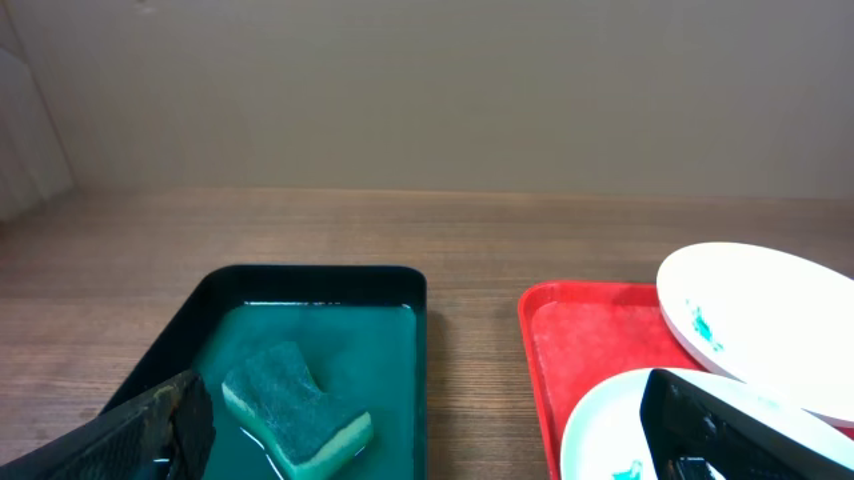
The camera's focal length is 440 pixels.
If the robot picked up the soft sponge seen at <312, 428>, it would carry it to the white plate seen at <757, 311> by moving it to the right in the frame.
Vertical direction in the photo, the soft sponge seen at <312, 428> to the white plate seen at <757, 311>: up.
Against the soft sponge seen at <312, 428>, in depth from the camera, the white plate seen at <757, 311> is farther.
